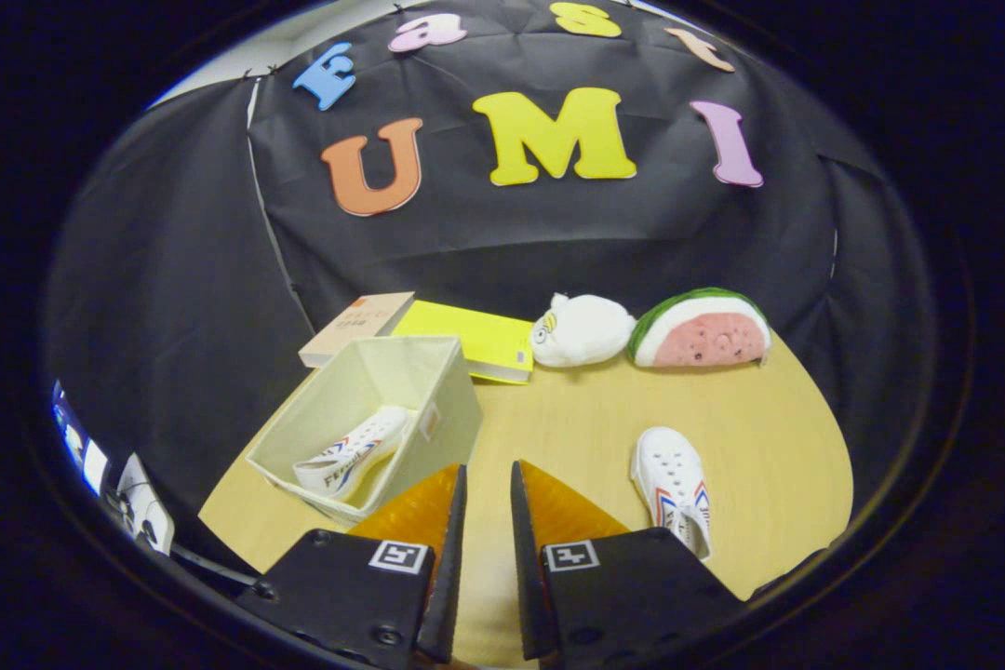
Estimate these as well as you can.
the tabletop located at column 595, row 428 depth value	41.4 cm
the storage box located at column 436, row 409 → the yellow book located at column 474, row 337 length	27.3 cm
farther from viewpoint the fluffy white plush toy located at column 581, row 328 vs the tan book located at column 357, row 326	The tan book
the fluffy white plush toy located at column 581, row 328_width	18.4 cm
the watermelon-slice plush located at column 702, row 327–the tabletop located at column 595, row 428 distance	26.4 cm
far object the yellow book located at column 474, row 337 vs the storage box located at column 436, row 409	The yellow book
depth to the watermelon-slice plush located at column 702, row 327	41.0 cm
